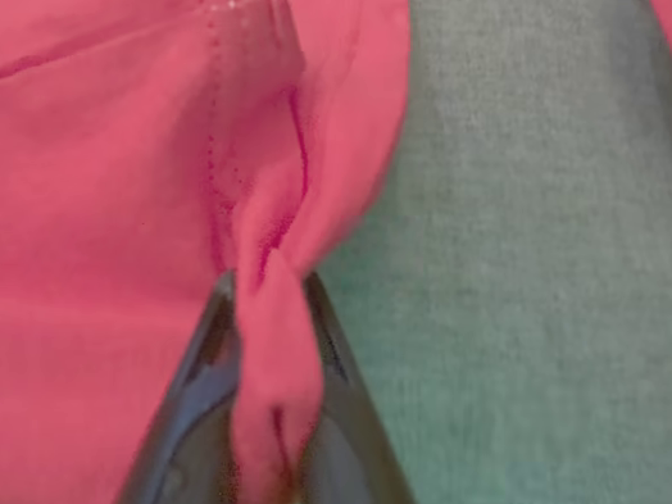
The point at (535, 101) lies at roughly 17.2 cm from the camera.
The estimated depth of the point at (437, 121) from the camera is 16.7 cm.
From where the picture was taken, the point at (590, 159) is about 16.7 cm away.
